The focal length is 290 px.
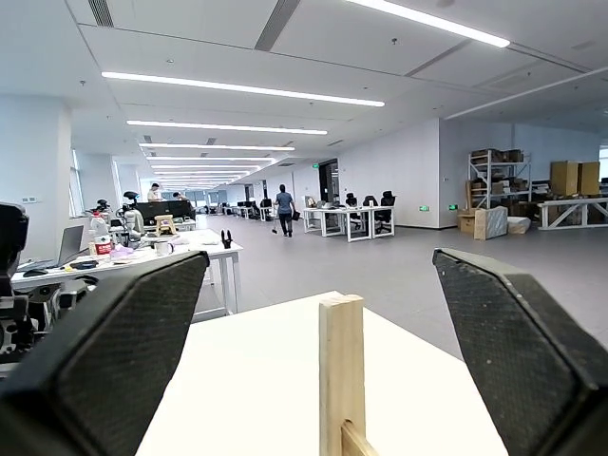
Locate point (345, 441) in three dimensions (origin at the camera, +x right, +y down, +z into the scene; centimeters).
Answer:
(1.9, 13.1, 19.0)

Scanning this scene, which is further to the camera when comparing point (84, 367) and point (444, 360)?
point (444, 360)

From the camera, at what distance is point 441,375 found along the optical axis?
50.0 centimetres

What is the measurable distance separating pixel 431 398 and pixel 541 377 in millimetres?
472

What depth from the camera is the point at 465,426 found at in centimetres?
39.0

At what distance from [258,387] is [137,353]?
20.09 inches

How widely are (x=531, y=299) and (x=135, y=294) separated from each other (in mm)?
85

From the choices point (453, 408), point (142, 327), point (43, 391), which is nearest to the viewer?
point (43, 391)

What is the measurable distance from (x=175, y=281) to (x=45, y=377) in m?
0.037

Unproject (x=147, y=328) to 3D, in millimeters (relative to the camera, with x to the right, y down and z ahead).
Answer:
(-39, 20, 67)

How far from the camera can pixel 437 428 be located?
1.283 feet

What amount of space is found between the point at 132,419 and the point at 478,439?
449 mm

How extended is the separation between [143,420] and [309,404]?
45.1cm

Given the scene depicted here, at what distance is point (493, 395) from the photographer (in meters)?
0.068

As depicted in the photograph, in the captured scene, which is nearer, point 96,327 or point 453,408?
point 96,327

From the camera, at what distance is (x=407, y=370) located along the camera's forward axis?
0.523m

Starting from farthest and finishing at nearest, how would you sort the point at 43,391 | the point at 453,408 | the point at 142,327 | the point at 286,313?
the point at 286,313 > the point at 453,408 > the point at 142,327 > the point at 43,391

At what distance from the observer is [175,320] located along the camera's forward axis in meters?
0.079

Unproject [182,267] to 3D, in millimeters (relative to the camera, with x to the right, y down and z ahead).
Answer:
(-39, 8, 84)

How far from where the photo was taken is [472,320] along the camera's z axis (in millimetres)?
77

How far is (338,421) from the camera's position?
0.191 meters

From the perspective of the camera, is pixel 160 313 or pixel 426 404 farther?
pixel 426 404

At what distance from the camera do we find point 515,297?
62mm
